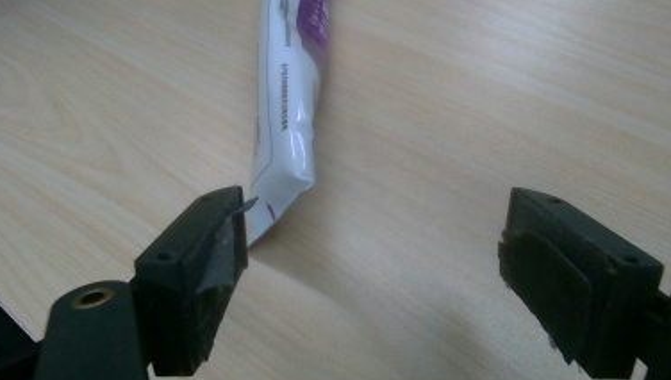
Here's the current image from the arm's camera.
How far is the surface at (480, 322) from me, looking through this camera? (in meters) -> It's about 0.129 m away.
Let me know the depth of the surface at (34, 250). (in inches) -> It's about 6.0 in away.
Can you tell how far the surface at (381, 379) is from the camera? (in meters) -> I'd say 0.123 m.
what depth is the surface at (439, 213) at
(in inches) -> I'd estimate 5.9 in.
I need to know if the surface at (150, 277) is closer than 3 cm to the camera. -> No
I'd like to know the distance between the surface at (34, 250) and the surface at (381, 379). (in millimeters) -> Best guess: 140 mm.
